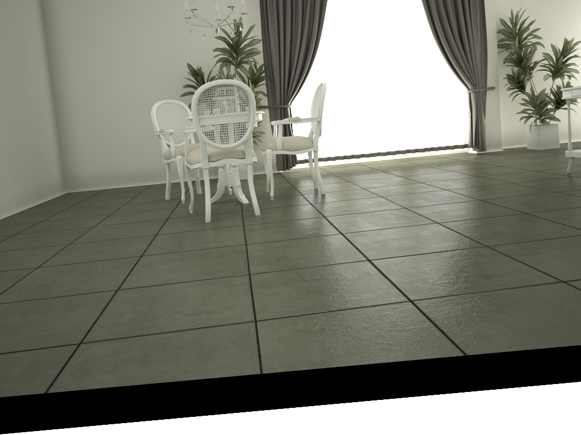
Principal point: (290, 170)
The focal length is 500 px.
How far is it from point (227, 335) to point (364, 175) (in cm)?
444

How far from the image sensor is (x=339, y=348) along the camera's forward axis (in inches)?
60.9

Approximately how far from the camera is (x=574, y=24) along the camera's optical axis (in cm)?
791

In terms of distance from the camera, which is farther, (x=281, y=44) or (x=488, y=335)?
(x=281, y=44)

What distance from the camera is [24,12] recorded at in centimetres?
610

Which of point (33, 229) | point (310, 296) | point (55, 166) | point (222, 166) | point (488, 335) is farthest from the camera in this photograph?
point (55, 166)

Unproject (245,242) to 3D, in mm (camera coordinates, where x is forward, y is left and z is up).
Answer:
(3069, 273, -441)

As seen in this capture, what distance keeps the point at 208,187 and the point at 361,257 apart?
1.69 m

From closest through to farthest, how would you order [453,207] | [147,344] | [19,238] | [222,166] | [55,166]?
[147,344] < [453,207] < [19,238] < [222,166] < [55,166]

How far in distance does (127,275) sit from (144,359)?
1.04 m

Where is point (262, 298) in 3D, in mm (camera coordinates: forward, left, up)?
(2052, 113, -525)

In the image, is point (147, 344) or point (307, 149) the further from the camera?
point (307, 149)

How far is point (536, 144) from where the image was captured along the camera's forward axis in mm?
7236

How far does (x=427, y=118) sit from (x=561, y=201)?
4.04 meters

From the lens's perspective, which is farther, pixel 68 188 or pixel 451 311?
pixel 68 188

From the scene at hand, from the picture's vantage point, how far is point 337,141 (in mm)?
7311

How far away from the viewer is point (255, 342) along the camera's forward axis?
5.37 feet

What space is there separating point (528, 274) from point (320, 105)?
114 inches

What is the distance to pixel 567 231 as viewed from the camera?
106 inches

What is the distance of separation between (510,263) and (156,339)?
1.53 m

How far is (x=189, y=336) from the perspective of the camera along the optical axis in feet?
5.70

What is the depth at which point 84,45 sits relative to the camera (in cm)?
680

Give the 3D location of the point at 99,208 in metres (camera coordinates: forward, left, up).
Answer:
(5.12, 1.96, -0.39)
